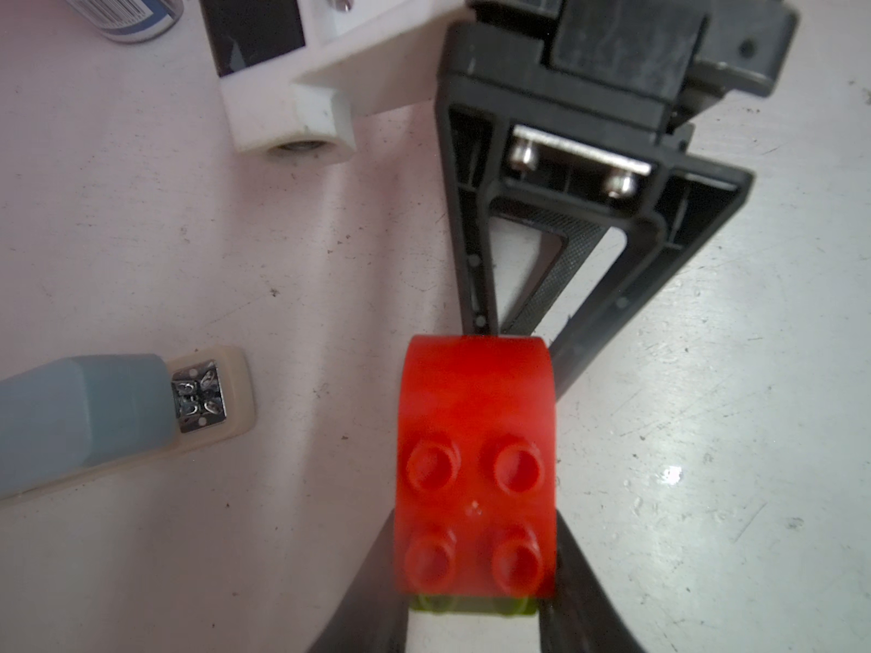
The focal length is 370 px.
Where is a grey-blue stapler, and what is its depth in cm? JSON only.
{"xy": [57, 424], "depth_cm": 11.2}
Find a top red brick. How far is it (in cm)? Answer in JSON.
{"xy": [476, 452], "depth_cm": 6.9}
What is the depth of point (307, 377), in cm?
17.4
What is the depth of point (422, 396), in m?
0.073
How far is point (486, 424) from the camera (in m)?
0.070
